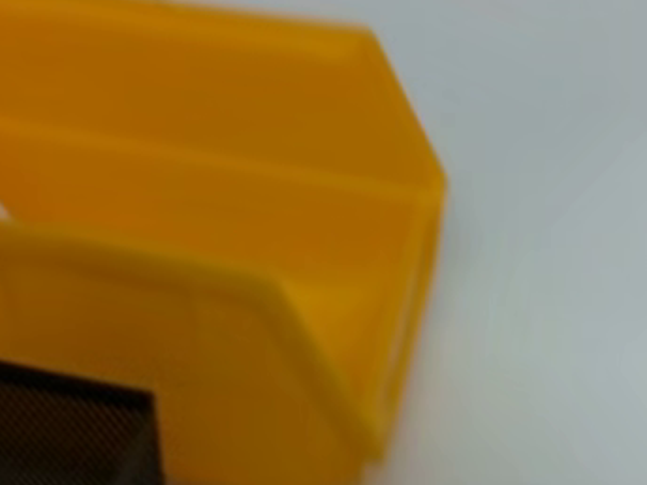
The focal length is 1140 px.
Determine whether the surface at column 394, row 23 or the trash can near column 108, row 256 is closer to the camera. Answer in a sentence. Of the surface at column 394, row 23 and the trash can near column 108, row 256, the camera is closer to the trash can near column 108, row 256.
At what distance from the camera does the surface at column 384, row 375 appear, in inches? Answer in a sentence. The camera is separated from the surface at column 384, row 375 by 14.9 inches.
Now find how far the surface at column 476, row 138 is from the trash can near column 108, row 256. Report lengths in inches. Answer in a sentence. The Euclidean distance from the trash can near column 108, row 256 to the surface at column 476, row 138 measures 11.8 inches.
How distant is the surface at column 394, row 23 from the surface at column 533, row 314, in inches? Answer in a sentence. The vector from the surface at column 533, row 314 to the surface at column 394, row 23 has a length of 9.8 inches.
